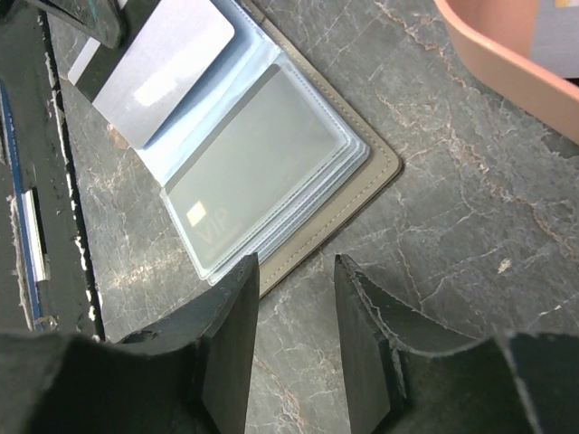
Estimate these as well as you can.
<question>how far forward must the claw go to be level with the silver card near [163, 73]</question>
<answer>92 mm</answer>
<question>Along the approach direction, how far is the pale VIP card near [240, 185] past the fingertips?</question>
<answer>41 mm</answer>
<question>The gripper tips — how far from the pink tray near [552, 100]?</question>
<answer>96 mm</answer>
<question>How far does the silver card near [163, 73] sit to either side of the jaws?</question>
<answer>Left 65 mm</answer>
